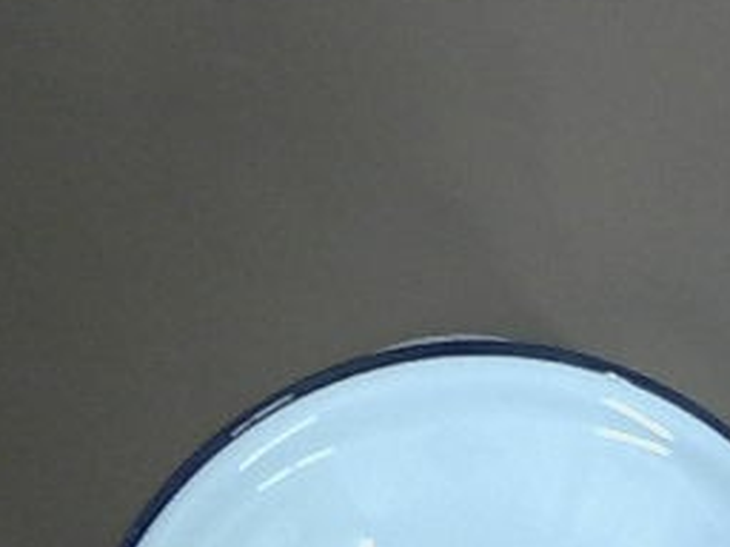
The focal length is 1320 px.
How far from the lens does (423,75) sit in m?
0.278

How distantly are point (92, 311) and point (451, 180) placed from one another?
8.0 centimetres

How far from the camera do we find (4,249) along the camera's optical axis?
0.931ft

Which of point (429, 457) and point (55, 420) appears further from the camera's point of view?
point (55, 420)

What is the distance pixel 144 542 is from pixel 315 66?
13.5cm

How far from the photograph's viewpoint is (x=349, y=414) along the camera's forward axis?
0.163 metres

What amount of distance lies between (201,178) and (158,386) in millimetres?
45

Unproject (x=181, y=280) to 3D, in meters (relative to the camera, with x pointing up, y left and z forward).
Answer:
(-0.001, 0.038, 0.282)

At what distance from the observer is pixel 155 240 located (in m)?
0.282

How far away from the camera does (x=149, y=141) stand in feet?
0.923

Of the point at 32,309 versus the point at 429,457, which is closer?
the point at 429,457

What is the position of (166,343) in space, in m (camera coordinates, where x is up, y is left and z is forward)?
(-0.015, 0.041, 0.283)

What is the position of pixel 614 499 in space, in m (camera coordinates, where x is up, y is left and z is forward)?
(-0.028, -0.031, 0.162)

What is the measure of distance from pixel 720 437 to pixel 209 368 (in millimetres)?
142

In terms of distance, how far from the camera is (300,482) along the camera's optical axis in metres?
0.164

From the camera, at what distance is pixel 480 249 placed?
279mm

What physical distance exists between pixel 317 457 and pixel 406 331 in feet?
0.386

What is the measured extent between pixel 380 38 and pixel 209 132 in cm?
4.1

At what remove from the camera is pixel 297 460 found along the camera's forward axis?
164mm

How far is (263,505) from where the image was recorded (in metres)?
0.165

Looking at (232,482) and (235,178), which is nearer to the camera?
(232,482)
